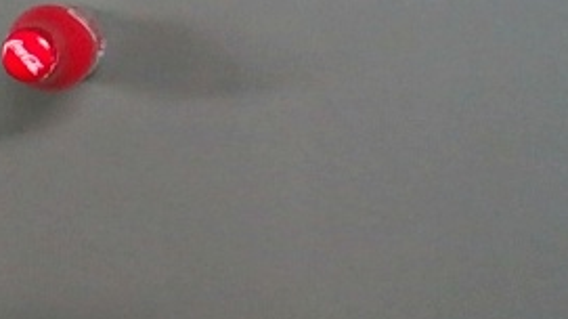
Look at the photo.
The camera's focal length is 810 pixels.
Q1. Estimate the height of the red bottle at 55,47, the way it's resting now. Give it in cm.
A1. 19 centimetres

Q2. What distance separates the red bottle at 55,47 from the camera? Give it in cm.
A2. 42 centimetres

